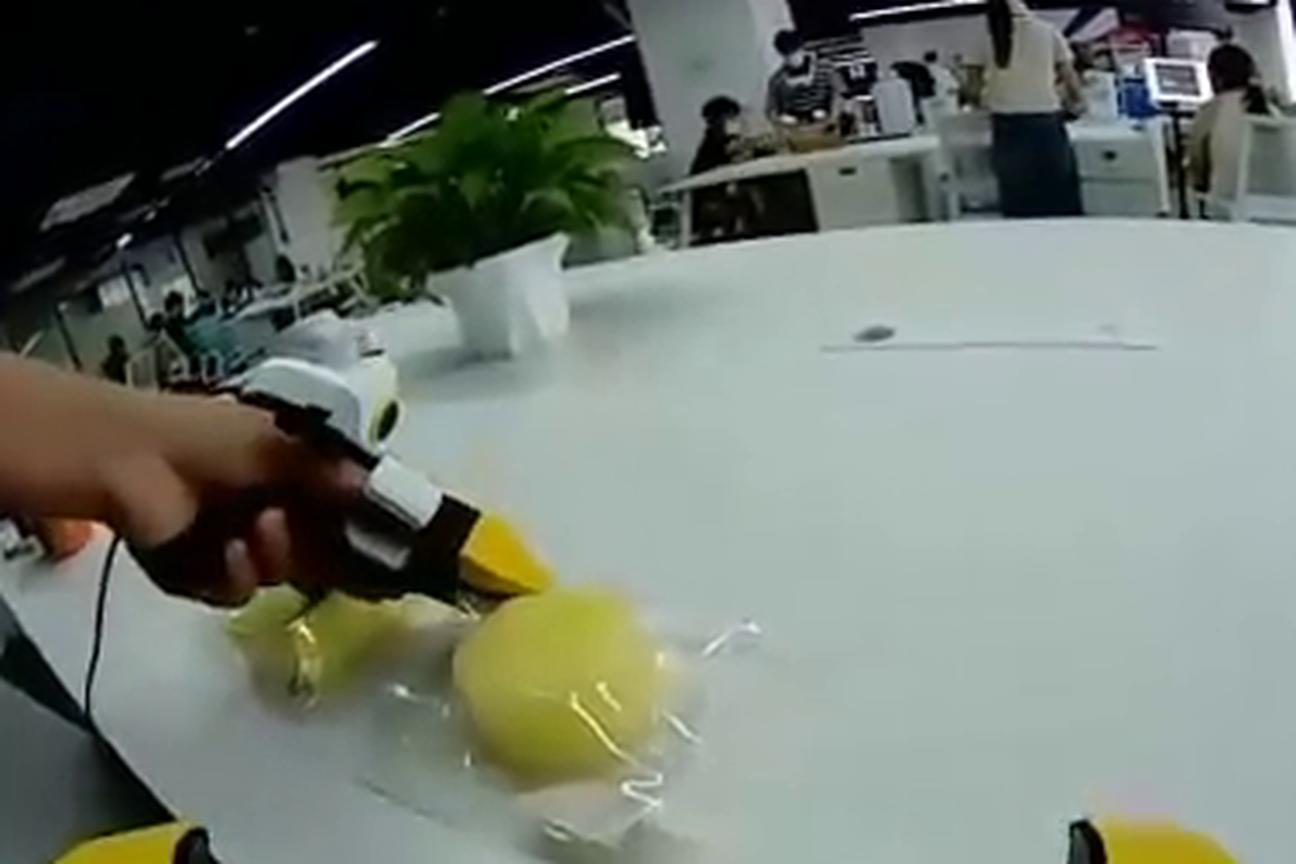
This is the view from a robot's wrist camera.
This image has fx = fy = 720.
Would an on-camera flash light the yellow silicone block at column 560, row 670 less strongly than the potted plant? Answer: no
Would the potted plant need a longer hook than the yellow silicone block at column 560, row 670 to pull it in to the camera? Answer: yes
